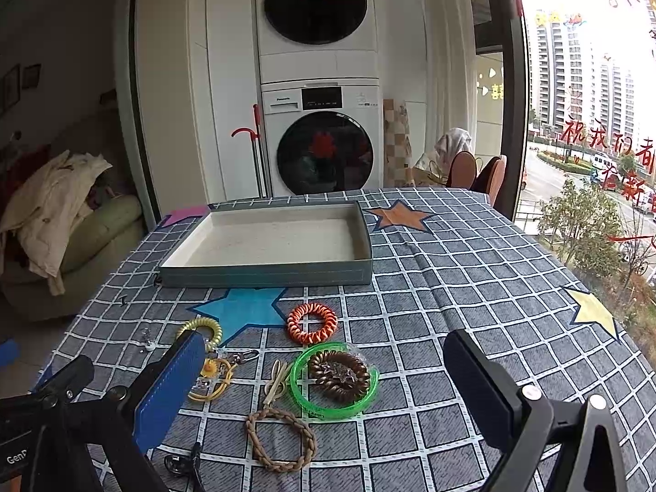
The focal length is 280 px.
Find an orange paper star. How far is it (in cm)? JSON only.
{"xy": [400, 215], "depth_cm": 53.3}
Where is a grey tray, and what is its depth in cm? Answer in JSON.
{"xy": [311, 244], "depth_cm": 44.6}
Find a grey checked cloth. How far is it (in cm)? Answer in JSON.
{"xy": [400, 468], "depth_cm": 15.2}
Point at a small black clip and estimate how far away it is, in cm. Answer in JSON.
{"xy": [181, 466], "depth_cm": 15.1}
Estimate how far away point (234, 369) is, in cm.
24.3
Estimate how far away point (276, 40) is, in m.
1.07
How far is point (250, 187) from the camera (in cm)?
146.9
